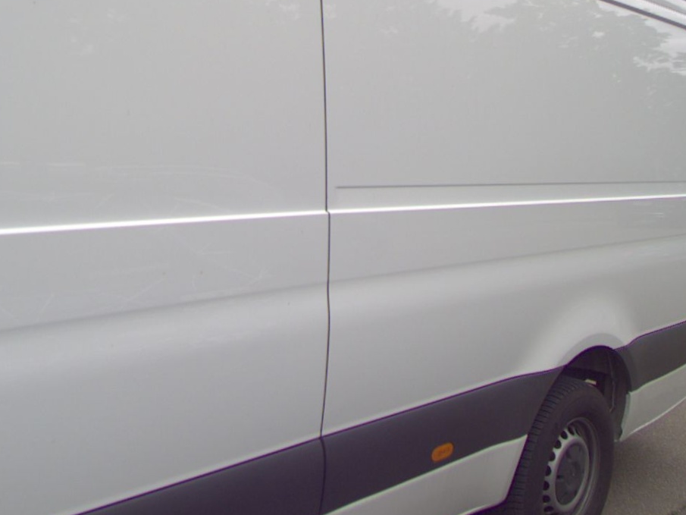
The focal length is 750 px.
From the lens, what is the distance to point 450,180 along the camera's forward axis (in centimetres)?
225

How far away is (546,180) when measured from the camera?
275cm

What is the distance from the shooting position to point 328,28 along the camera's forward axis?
1699mm

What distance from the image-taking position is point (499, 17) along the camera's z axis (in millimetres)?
2518

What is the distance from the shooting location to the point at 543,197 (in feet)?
8.82

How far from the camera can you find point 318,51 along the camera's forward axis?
1.66m

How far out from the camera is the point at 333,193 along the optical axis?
2.02m

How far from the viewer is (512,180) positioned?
2.61m
